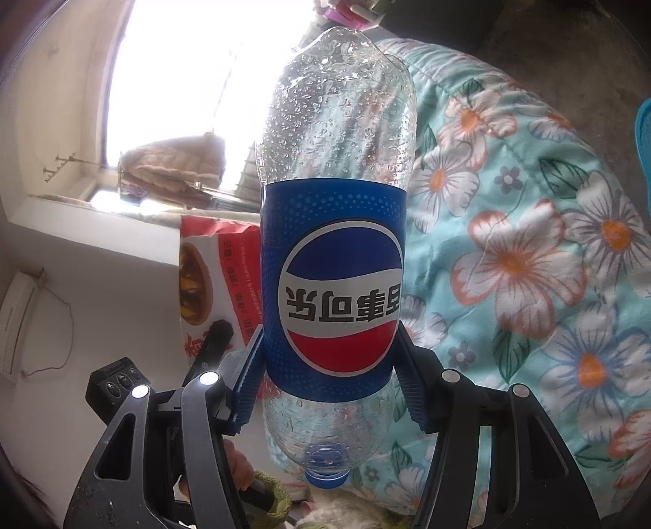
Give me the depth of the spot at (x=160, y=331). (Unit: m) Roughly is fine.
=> 1.33 meters
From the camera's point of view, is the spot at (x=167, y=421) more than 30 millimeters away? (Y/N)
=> Y
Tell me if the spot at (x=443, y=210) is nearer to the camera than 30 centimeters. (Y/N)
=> Y
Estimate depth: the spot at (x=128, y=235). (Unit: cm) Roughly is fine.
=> 115 centimeters
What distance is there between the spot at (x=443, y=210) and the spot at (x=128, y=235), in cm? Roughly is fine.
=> 167 centimeters
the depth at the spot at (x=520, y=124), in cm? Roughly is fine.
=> 10 centimeters
